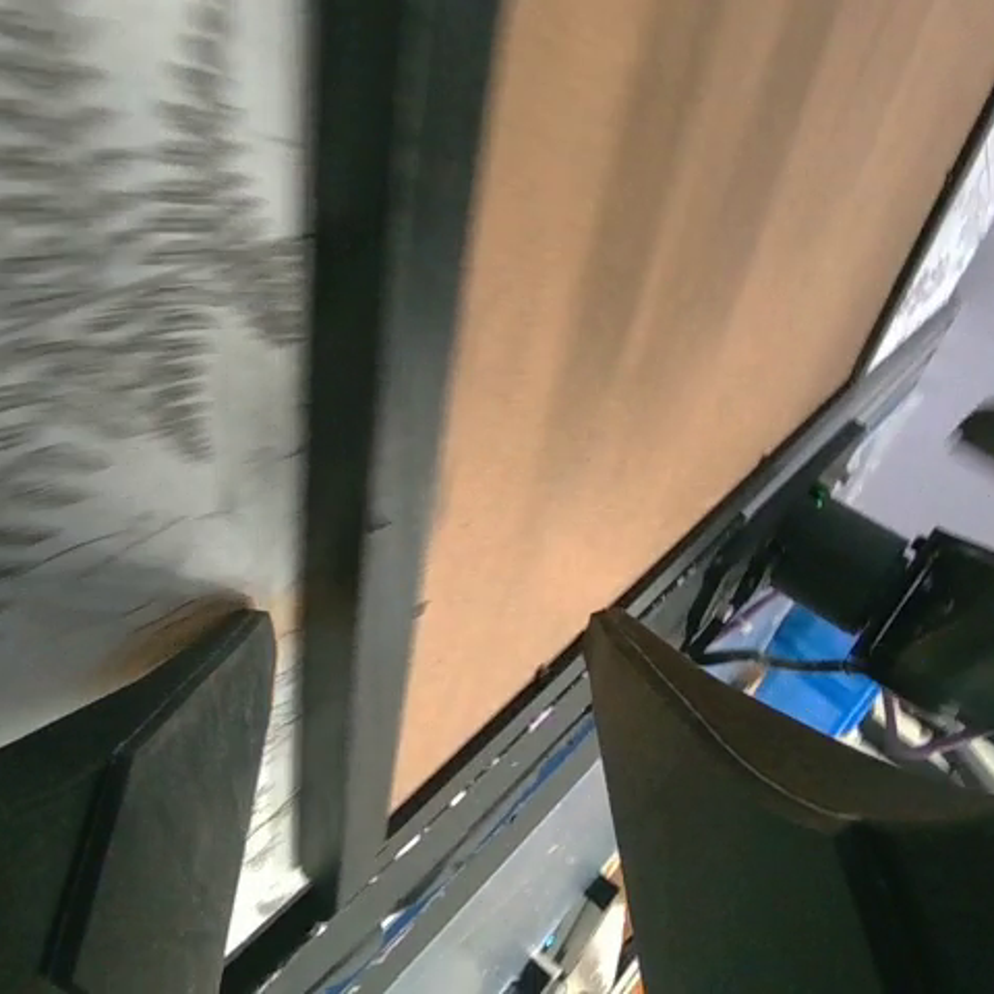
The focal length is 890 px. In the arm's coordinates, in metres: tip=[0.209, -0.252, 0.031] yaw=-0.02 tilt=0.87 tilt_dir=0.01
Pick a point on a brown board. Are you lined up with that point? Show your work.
Brown board: pixel (723, 139)
Going straight down, the gripper lands at: (377, 579)
Offset right in the image ~ 0.114 m
Offset up in the image ~ 0.034 m
Image right, in the arm's axes = (cos(yaw), sin(yaw)) = (cos(-0.02), sin(-0.02)) = (1.000, -0.020)
Image up, in the arm's axes = (-sin(yaw), cos(yaw)) = (0.020, 1.000)
Move = offset right * image right + offset up * image up = 0.114 * (1.000, -0.020) + 0.034 * (0.020, 1.000) = (0.115, 0.032) m
Goal = tip + move = (0.209, -0.252) + (0.115, 0.032) = (0.324, -0.220) m
Length of the move = sqrt(0.115**2 + 0.032**2) = 0.119 m
Lined up (within 0.02 m)? 0.119 >= 0.02, so no
